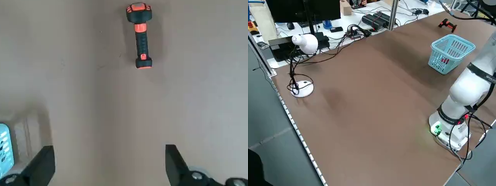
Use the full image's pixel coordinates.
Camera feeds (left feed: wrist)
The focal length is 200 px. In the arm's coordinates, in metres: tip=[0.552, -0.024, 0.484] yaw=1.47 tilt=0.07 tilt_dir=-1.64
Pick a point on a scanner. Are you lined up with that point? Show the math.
Scanner: at (143, 39)
Spot straight below the gripper: (130, 77)
Gap right in the picture: about 0.040 m
Gap up in the picture: about 0.114 m
Picture right, in the arm's axes = (cos(yaw), sin(yaw)) = (cos(1.47), sin(1.47)) = (0.101, 0.995)
Picture up, in the arm's axes = (-sin(yaw), cos(yaw)) = (-0.995, 0.101)
Move = gap right * picture right + gap up * picture up = 0.040 * (0.101, 0.995) + 0.114 * (-0.995, 0.101) = (-0.109, 0.051) m
Goal = tip + move = (0.552, -0.024) + (-0.109, 0.051) = (0.443, 0.027) m
Distance to move = sqrt((-0.109)^2 + 0.051^2) = 0.120 m
Lined up (within 0.02 m)? 0.120 >= 0.02, so no
